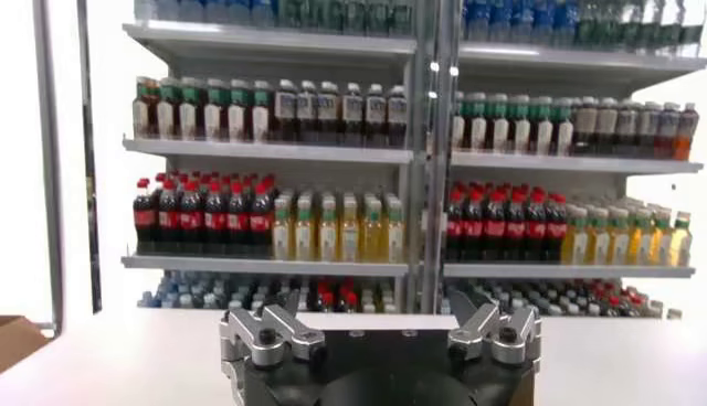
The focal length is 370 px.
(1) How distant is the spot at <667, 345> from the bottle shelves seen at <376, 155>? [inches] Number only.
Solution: 31.2
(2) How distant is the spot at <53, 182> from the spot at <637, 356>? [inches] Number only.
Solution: 85.7
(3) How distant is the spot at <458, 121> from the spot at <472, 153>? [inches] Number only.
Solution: 4.4
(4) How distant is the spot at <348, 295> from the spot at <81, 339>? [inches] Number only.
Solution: 30.6
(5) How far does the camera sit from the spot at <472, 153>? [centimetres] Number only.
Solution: 114.2
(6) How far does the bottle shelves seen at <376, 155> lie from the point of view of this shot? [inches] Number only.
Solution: 44.0
